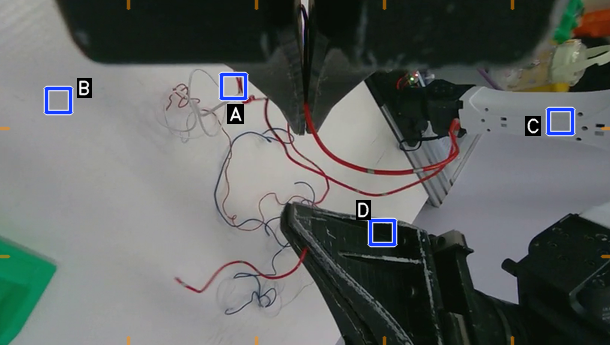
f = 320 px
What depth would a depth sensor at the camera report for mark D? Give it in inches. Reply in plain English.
Depth: 8.2 inches.

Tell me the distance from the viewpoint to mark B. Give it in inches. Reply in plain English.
Estimated at 12.6 inches.

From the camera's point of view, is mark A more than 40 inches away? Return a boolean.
False

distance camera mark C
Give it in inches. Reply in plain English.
The camera is 16.8 inches from mark C.

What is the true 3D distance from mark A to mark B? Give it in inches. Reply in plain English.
It comes to 7.6 inches.

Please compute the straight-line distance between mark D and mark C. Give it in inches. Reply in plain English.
~14.8 inches

